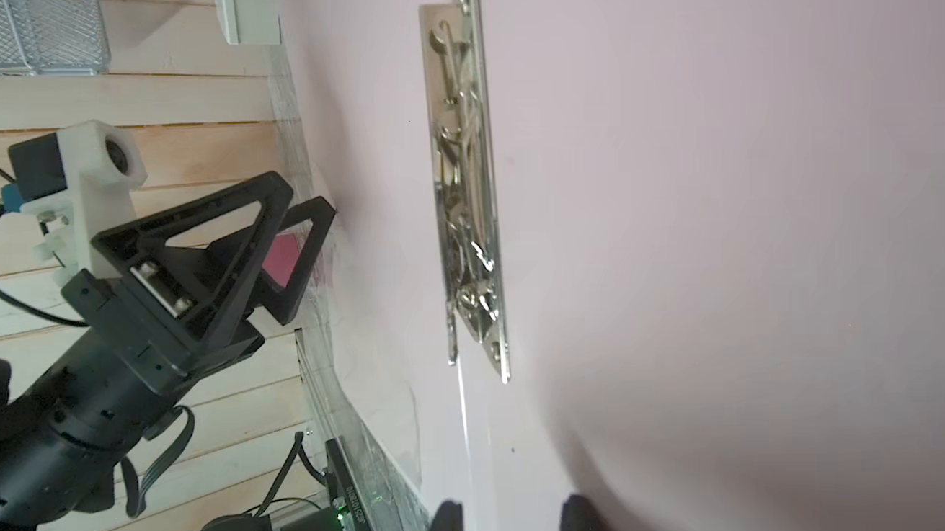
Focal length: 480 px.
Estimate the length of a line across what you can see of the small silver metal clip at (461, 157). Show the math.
Physical span ≈ 8.8 cm
Opposite edges: (449, 3), (477, 340)
Apparent span = √((477 − 449)² + (340 − 3)²) = 338 px
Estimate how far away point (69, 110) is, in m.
0.501
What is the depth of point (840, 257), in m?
0.048
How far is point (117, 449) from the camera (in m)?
0.251
